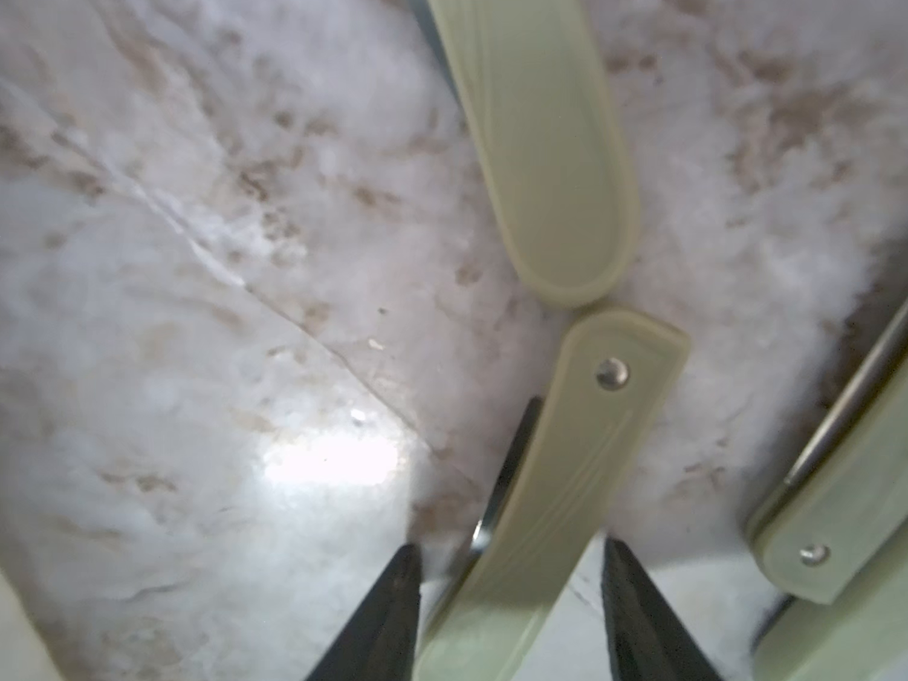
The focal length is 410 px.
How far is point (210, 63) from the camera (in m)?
0.065
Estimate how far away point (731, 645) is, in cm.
10.5
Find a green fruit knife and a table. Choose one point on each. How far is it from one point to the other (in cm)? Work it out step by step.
Green fruit knife: at (568, 475), depth ~ 7.8 cm
Table: at (193, 288), depth ~ 7.6 cm
Offset in the image plane ~ 7.8 cm
Depth offset = 7.8 - 7.6 = 0.2 cm
Distance = sqrt(offset in the image plane**2 + depth offset**2) = sqrt(7.8**2 + 0.2**2) = 7.8 cm
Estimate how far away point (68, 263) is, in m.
0.075
